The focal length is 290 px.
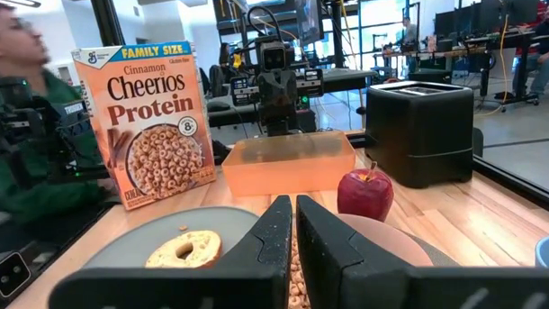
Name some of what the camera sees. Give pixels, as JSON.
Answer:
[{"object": "person", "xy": [49, 201]}]

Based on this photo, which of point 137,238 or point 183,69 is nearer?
point 137,238

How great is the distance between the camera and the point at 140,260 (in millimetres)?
393

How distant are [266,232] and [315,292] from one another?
2.3cm

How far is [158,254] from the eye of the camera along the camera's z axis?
1.210ft

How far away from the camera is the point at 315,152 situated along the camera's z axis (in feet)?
2.336

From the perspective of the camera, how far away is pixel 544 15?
12.039 ft

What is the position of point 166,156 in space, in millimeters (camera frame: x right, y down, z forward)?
(-222, 4, 598)

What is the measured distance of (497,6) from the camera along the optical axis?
3777 millimetres

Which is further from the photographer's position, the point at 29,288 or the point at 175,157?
the point at 175,157

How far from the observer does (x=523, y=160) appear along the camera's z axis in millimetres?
2446

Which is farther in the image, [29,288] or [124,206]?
[124,206]

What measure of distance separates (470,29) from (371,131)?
4.773 metres

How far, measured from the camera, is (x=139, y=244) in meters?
0.429

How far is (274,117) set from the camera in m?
0.737

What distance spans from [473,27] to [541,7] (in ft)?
2.233

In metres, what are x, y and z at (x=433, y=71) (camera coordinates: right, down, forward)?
(2.365, -1.233, 4.397)

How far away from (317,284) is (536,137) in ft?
12.345
